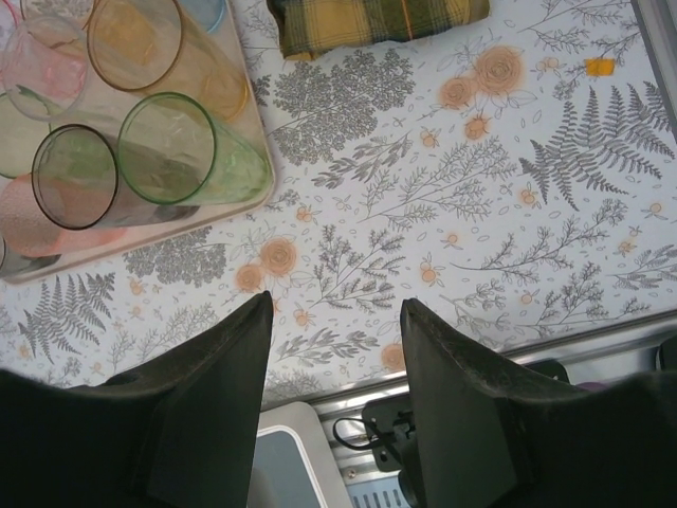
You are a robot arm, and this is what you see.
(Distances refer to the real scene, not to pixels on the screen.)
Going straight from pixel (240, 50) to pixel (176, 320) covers 11.9 inches.
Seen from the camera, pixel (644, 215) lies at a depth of 14.5 inches.
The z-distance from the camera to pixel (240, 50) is 16.9 inches.
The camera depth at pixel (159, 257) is 18.6 inches.
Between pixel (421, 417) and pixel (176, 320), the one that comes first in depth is pixel (421, 417).
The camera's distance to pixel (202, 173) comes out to 13.6 inches.
